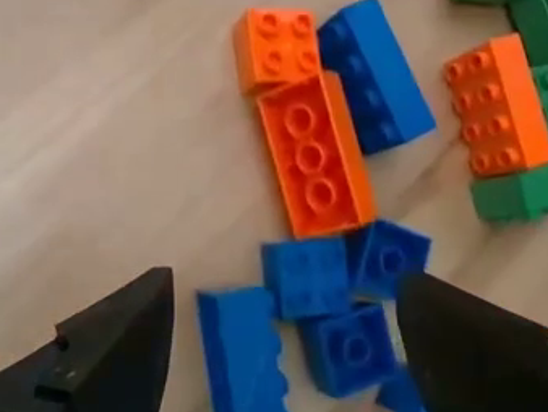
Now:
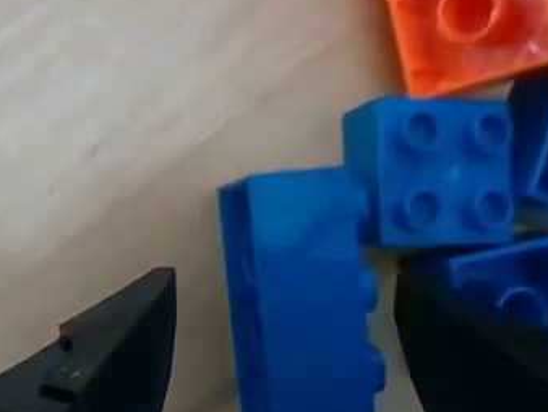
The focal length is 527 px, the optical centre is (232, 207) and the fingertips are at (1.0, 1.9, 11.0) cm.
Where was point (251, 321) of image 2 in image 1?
[220, 362]
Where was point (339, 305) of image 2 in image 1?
[262, 351]
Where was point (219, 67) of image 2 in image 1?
[193, 223]
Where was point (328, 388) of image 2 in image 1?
[260, 393]
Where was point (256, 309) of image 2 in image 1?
[222, 353]
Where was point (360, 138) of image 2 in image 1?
[270, 265]
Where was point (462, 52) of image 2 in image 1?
[319, 215]
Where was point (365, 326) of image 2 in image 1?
[276, 362]
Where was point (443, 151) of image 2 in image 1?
[312, 267]
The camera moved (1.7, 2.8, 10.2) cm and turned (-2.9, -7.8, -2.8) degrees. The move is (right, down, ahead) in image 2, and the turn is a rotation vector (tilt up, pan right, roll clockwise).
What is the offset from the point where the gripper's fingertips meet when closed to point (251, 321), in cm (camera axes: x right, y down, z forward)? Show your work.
In image 1: (220, 362)
Lens distortion: small
Without the rotation = (220, 362) rotated by (2.9, 7.8, 2.8) degrees = (285, 335)
Disparity in x = 285 - 251 = 34 px
Pixels from centre = 285 - 232 = 53 px
Depth = (focal length × move right - pixels from centre × move ahead) / disparity = (527 × 1.7 - 53 × 10.2) / 34 = (895.9 - 540.6) / 34 = 355.3 / 34 = 10.5 cm
Right of the camera = (x - centre x) × depth / focal length = (251 - 232) × 10.5 / 527 = 0.4 cm
Down from the camera = (y - centre y) × depth / focal length = (321 - 207) × 10.5 / 527 = 2.3 cm
From the fingertips = (right, down, depth) - fingertips = (0.4, 2.3, 10.5) - (1.0, 1.9, 11.0) = (-0.6, 0.4, -0.5) cm
Would closing now pinch that exact spot? yes
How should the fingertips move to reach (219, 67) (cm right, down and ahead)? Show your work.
In image 1: (193, 223)
Lens distortion: small
Without the rotation = (193, 223) rotated by (2.9, 7.8, 2.8) degrees = (265, 196)
Disparity in y = 196 - 67 = 129 px
Pixels from centre = 196 - 207 = -11 px
Depth = (focal length × move down - pixels from centre × move ahead) / disparity = (527 × 2.8 - (-11) × 10.2) / 129 = (1475.6 - (-112.2)) / 129 = 1587.8 / 129 = 12.3 cm
Right of the camera = (x - centre x) × depth / focal length = (219 - 232) × 12.3 / 527 = -0.3 cm
Down from the camera = (y - centre y) × depth / focal length = (67 - 207) × 12.3 / 527 = -3.3 cm
From the fingertips = (right, down, depth) - fingertips = (-0.3, -3.3, 12.3) - (1.0, 1.9, 11.0) = (-1.3, -5.2, 1.3) cm
Would closing now pinch that exact spot? no
